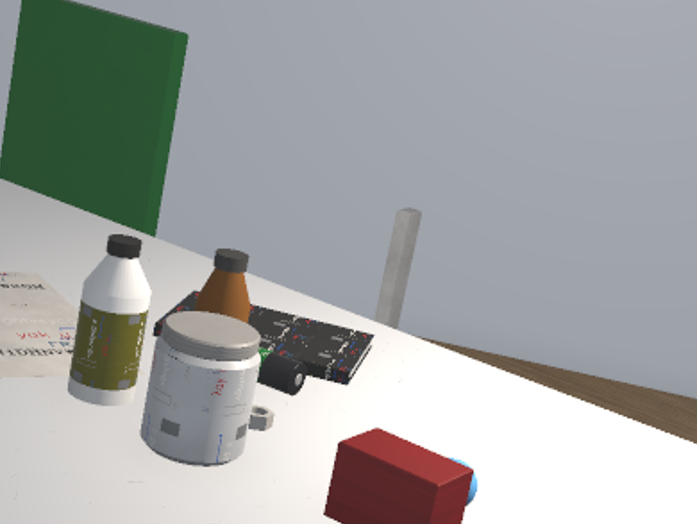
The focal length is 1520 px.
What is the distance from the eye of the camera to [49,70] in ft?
8.723

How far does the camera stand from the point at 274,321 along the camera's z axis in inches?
63.92

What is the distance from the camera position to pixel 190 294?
1.657 meters

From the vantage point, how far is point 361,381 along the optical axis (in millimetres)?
1534

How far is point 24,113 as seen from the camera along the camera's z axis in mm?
2704

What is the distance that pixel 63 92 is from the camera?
2.646 meters

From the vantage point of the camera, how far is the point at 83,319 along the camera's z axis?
132.8cm
